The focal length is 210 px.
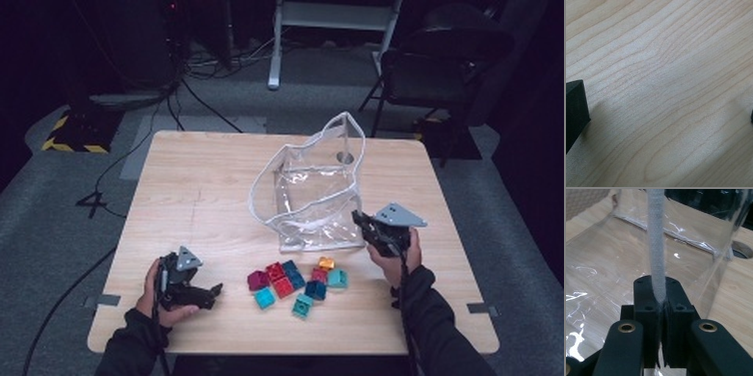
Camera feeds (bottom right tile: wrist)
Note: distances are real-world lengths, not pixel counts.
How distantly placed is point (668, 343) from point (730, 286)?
207 millimetres

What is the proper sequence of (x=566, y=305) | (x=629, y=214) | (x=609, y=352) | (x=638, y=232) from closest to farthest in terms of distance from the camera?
(x=609, y=352)
(x=566, y=305)
(x=638, y=232)
(x=629, y=214)

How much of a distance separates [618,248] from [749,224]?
201.7 cm

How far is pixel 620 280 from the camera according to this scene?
0.237 metres

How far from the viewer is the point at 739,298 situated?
0.256m

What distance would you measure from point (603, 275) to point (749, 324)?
0.544ft

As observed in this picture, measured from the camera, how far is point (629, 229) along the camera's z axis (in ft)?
1.042

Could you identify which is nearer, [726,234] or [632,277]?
[632,277]

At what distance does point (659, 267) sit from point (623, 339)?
3.5 cm

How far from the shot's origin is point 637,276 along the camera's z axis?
9.72 inches

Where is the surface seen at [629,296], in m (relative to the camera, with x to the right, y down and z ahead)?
(-0.033, 0.015, 0.221)

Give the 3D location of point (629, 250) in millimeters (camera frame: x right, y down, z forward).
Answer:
(-42, -44, 280)

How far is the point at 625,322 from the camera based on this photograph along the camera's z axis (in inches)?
2.82

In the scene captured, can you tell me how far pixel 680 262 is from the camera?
285 millimetres

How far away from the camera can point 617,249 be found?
0.914ft

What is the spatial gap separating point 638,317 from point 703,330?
2.3 centimetres

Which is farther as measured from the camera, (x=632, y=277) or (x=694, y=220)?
(x=694, y=220)

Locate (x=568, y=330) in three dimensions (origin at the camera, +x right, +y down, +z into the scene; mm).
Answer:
(-81, 43, 180)

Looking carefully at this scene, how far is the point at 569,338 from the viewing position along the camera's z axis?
0.174 meters

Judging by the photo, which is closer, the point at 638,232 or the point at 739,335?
the point at 739,335

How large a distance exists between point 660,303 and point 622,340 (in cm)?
2.9

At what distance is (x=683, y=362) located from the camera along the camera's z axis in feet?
0.265

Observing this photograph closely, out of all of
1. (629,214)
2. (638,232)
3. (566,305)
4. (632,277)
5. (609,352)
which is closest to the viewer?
(609,352)
